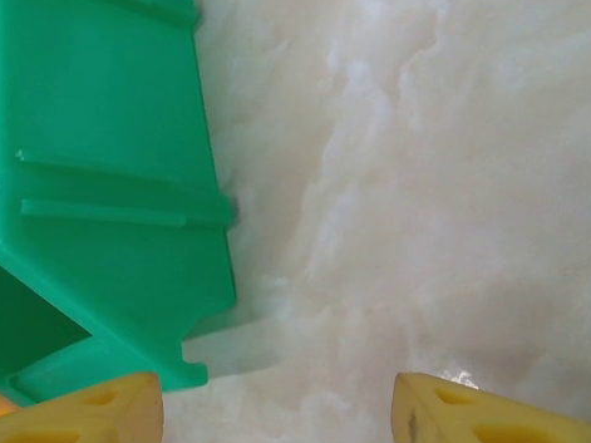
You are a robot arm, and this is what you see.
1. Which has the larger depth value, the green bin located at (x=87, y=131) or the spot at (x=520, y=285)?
My answer is the green bin located at (x=87, y=131).
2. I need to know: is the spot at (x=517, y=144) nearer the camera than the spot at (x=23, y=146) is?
yes
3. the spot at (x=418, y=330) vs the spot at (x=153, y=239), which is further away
The more distant is the spot at (x=153, y=239).
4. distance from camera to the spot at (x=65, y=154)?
About 13.7 cm.
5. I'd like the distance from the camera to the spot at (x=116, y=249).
Its depth is about 13.9 cm.
